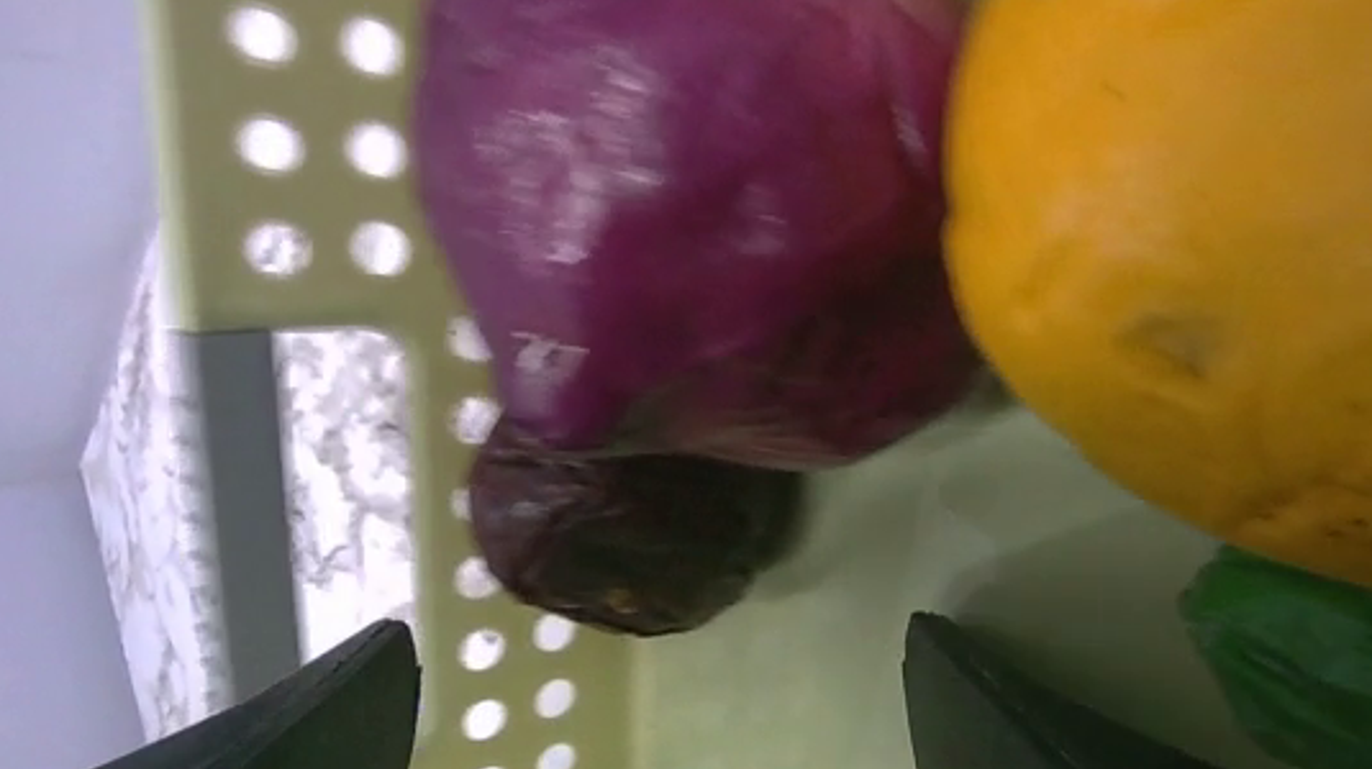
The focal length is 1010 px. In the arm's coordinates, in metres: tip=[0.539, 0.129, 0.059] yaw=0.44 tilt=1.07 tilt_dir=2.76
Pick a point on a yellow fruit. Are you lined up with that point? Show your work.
Yellow fruit: pixel (1232, 114)
Going straight down, the gripper lands at: (820, 598)
Offset right in the picture ~ 0.089 m
Offset up in the picture ~ 0.057 m
Picture right, in the arm's axes = (cos(yaw), sin(yaw)) = (cos(0.44), sin(0.44)) = (0.905, 0.426)
Picture up, in the arm's axes = (-sin(yaw), cos(yaw)) = (-0.426, 0.905)
Move = offset right * picture right + offset up * picture up = 0.089 * (0.905, 0.426) + 0.057 * (-0.426, 0.905) = (0.056, 0.089) m
Goal = tip + move = (0.539, 0.129) + (0.056, 0.089) = (0.595, 0.218) m
Length of the move = sqrt(0.056**2 + 0.089**2) = 0.105 m
Lined up (within 0.02 m)? 0.105 >= 0.02, so no
